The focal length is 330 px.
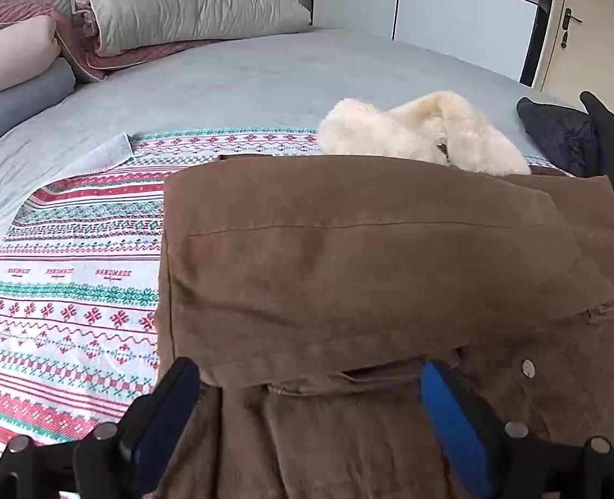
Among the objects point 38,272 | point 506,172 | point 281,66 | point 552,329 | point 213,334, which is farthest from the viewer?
point 281,66

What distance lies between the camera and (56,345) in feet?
0.69

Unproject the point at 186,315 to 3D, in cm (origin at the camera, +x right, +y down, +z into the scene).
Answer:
(-7.5, 4.0, 19.5)

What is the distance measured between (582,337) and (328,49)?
1.09 m

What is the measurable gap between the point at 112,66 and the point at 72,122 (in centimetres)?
43.4

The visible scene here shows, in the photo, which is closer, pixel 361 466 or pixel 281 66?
pixel 361 466

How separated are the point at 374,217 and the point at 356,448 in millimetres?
167

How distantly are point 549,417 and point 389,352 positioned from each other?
132 millimetres

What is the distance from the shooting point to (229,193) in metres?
0.28

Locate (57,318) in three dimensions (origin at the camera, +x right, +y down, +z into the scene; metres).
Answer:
(-0.221, 0.056, 0.229)

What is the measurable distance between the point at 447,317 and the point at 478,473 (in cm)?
14.9

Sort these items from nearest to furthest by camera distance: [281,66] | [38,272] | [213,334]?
[213,334], [38,272], [281,66]

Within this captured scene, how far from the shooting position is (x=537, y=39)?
1.34 m

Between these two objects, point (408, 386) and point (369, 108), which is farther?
point (369, 108)

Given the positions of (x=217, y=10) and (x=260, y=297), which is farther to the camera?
(x=217, y=10)

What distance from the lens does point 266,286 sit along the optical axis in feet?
0.71

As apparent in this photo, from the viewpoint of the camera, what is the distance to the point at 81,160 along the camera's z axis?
387 mm

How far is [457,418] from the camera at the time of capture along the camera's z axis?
7.6 centimetres

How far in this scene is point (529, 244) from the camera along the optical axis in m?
0.24

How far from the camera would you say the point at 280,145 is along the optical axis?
0.44 m

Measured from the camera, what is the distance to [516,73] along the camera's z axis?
155.2cm

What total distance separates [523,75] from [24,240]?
235.4 centimetres

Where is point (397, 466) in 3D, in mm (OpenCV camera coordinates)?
(50, 118, 150)
